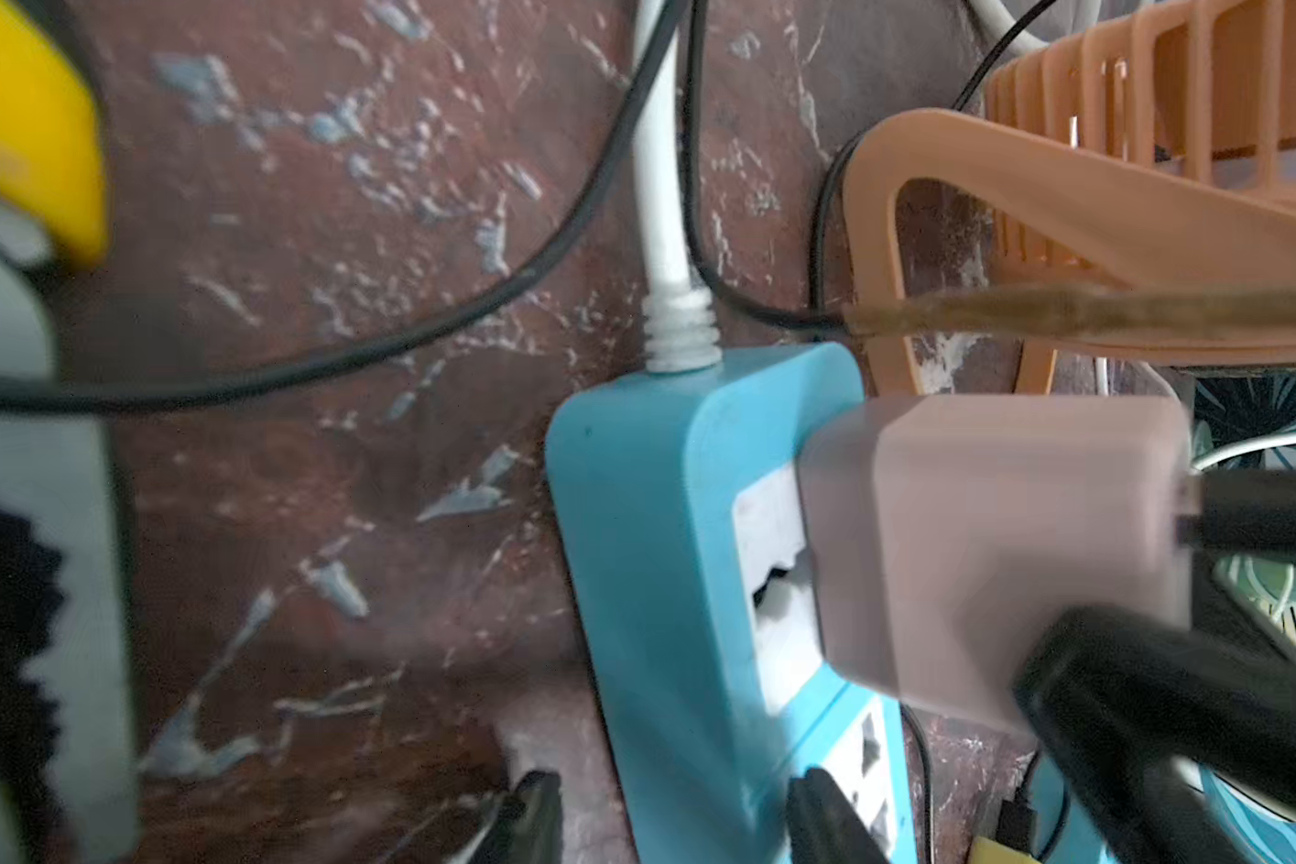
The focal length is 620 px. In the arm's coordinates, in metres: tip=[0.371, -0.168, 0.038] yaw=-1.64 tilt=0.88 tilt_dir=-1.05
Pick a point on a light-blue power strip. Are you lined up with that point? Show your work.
Light-blue power strip: pixel (659, 444)
Where the gripper would land if lowered straight down: (672, 794)
Gap right in the picture ≈ -0.010 m
Gap up in the picture ≈ 0.050 m
Picture right, in the arm's axes = (cos(yaw), sin(yaw)) = (cos(-1.64), sin(-1.64)) = (-0.069, -0.998)
Picture up, in the arm's axes = (-sin(yaw), cos(yaw)) = (0.998, -0.069)
Move = gap right × picture right + gap up × picture up = -0.010 × (-0.069, -0.998) + 0.050 × (0.998, -0.069) = (0.051, 0.007) m
Goal = tip + move = (0.371, -0.168) + (0.051, 0.007) = (0.422, -0.161) m
Length of the move = √(0.051² + 0.007²) = 0.051 m
Lined up (within 0.02 m)? 0.051 ≥ 0.02, so no
